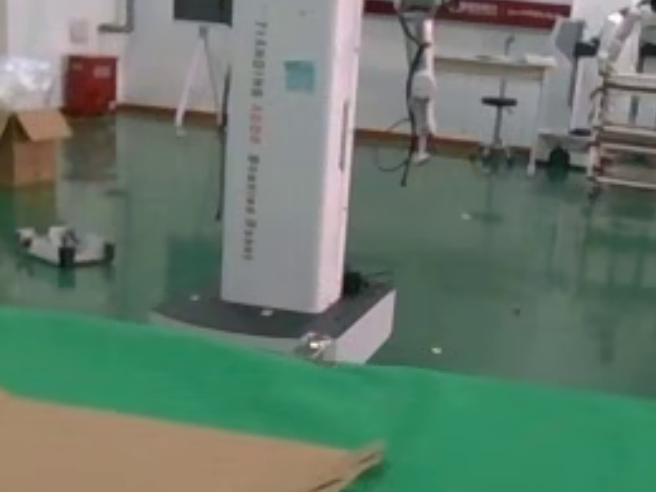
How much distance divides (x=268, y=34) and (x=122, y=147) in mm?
4529

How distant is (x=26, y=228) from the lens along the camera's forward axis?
15.515ft

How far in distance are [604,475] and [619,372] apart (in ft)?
9.004

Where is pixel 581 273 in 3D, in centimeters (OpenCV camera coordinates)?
(114.4, 12.5, 438.3)

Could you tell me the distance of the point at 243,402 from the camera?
28.15 inches

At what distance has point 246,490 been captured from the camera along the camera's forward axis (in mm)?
534

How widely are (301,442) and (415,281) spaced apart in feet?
11.392

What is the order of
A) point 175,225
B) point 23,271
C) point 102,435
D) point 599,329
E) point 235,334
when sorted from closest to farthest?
1. point 102,435
2. point 235,334
3. point 599,329
4. point 23,271
5. point 175,225

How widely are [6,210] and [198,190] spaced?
1117 mm

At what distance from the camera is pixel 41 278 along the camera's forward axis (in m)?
3.953

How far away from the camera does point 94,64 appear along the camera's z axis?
7.400 metres

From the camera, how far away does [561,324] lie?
3672 mm

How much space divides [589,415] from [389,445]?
16.5 centimetres

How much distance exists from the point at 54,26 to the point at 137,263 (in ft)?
11.945

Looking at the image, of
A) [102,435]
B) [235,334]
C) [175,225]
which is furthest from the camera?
[175,225]

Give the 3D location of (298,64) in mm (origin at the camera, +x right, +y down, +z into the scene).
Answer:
(-67, -453, 2565)

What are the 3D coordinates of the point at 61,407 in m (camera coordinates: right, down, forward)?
(-0.180, 0.111, 0.690)

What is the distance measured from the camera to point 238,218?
267.8 cm

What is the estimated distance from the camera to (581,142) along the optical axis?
21.852 feet

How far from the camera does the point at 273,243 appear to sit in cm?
267.1

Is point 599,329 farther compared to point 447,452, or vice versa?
point 599,329

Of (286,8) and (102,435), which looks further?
(286,8)

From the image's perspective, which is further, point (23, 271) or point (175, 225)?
point (175, 225)
